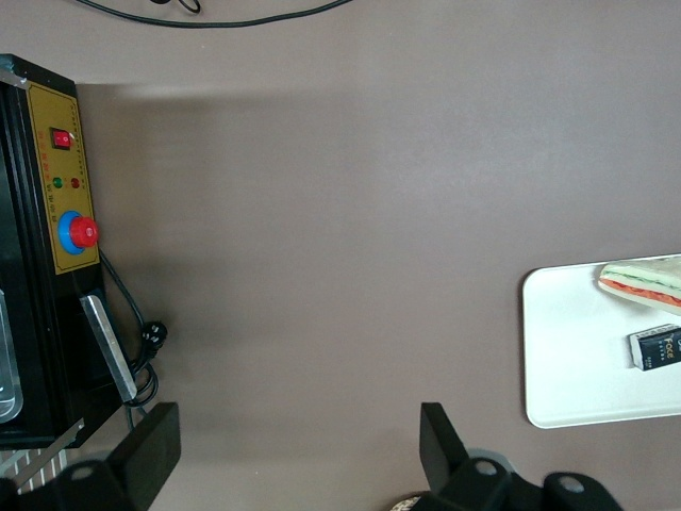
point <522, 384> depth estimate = 0.639 metres
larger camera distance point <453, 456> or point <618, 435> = Point <618, 435>
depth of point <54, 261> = 0.465 metres
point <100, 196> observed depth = 0.567 metres
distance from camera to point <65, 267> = 0.485 metres
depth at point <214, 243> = 0.585 metres
